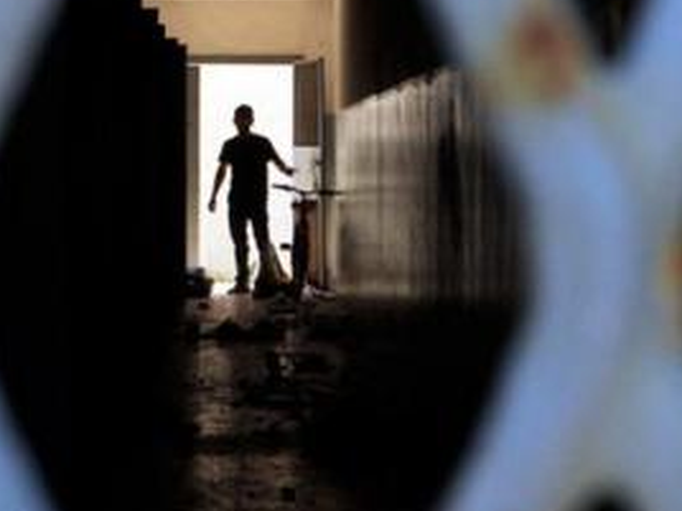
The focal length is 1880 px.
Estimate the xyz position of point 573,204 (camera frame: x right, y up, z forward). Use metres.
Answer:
(0.08, 0.02, 0.63)

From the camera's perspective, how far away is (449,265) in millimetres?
6927

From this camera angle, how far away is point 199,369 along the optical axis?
10.3 metres

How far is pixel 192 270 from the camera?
64.7 ft

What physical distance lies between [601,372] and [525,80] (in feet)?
0.34

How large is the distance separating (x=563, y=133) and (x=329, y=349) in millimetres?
10963

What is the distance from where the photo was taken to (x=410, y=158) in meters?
8.16

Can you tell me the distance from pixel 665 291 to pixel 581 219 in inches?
1.5

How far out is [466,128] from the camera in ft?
20.6

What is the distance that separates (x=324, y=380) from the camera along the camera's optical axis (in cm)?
963

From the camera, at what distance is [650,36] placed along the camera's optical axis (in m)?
0.66

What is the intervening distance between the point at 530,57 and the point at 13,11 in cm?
18

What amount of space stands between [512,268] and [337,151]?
9622mm

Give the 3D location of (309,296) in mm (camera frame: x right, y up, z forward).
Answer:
(-297, -384, 17665)

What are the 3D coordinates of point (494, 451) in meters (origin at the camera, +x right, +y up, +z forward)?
(0.05, -0.07, 0.64)

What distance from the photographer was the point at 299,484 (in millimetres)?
6235

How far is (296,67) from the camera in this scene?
68.1ft

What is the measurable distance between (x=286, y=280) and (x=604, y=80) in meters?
16.7
